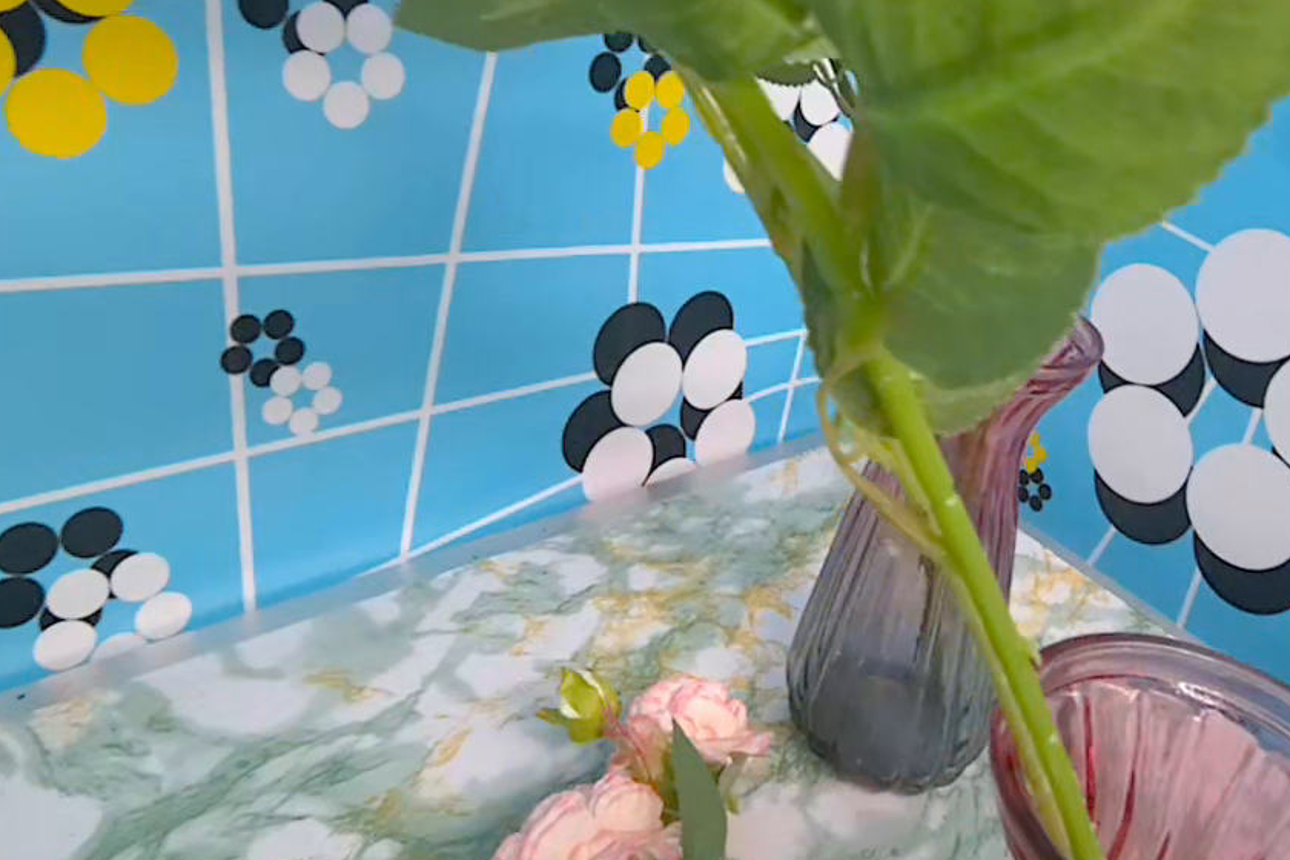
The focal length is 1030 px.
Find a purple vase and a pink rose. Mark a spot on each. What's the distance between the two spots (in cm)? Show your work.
Purple vase: pixel (885, 653), depth ≈ 46.5 cm
Pink rose: pixel (690, 704), depth ≈ 43.4 cm
Gap in the image plane ≈ 8.7 cm
Depth gap = 46.5 − 43.4 = 3.1 cm
Distance = √(gap in the image plane² + depth gap²) = √(8.7² + 3.1²) = 9.2 cm
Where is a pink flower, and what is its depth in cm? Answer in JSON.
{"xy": [598, 833], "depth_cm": 37.9}
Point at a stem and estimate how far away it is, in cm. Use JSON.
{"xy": [1049, 774], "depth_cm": 20.1}
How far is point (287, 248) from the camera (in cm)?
50.1
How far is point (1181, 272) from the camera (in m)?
0.68
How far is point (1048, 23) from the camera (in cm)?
8.7
